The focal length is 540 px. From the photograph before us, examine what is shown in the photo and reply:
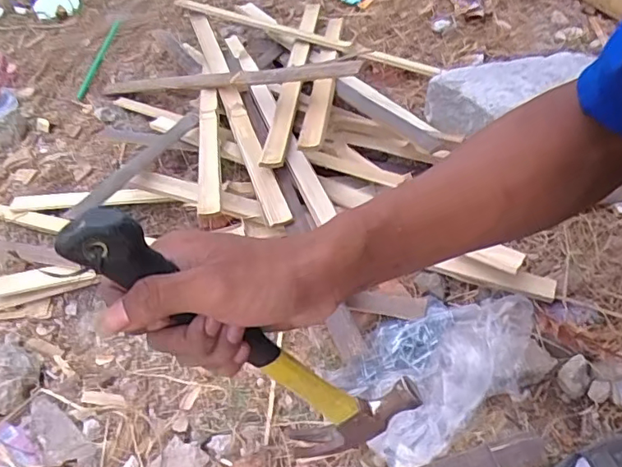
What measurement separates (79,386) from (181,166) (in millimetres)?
338

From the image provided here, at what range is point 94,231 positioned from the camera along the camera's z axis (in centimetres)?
24.9

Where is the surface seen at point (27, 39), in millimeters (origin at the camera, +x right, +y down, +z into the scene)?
(-588, -403, 1130)

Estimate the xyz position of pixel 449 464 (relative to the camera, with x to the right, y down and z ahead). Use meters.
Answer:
(0.106, 0.176, 0.413)

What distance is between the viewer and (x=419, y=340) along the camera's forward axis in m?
0.527

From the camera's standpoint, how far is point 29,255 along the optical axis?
661mm

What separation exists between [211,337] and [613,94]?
260 millimetres

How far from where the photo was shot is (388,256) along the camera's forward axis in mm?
315

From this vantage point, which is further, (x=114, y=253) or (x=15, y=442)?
(x=15, y=442)

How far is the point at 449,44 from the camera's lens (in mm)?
958

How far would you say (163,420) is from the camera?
1.689 ft

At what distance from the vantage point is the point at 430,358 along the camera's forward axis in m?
0.512

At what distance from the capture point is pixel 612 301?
57.4 centimetres

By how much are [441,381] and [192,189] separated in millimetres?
366

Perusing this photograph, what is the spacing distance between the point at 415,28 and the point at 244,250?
850mm

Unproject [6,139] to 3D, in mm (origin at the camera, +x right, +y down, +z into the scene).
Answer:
(-488, -151, 876)

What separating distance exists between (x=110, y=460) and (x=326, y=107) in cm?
45.9

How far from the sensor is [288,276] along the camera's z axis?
0.281 metres

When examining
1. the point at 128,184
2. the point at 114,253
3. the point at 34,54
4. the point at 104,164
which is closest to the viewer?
the point at 114,253

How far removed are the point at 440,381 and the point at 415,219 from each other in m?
0.242

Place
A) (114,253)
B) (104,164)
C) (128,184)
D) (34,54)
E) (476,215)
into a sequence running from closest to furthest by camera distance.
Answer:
(114,253)
(476,215)
(128,184)
(104,164)
(34,54)

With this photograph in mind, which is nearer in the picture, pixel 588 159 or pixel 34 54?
pixel 588 159

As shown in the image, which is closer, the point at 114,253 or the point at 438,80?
the point at 114,253
